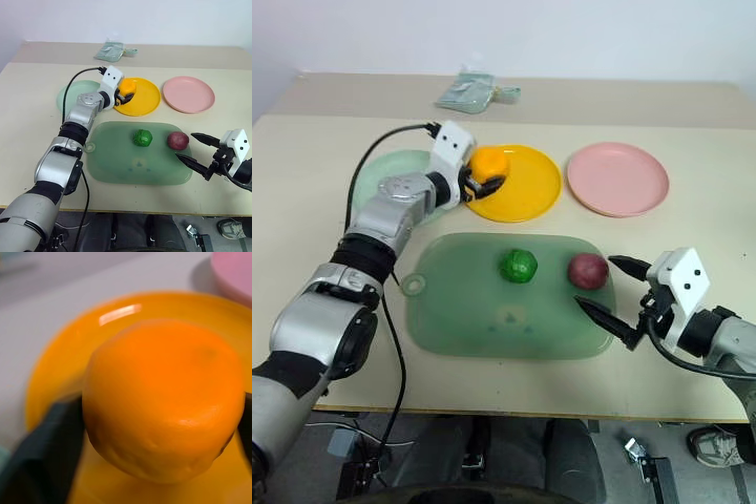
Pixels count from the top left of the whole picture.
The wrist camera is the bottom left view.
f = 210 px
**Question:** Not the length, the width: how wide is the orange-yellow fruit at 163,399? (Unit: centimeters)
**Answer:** Approximately 6.0 cm.

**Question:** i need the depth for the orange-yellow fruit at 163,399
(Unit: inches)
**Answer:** Approximately 2.7 in.

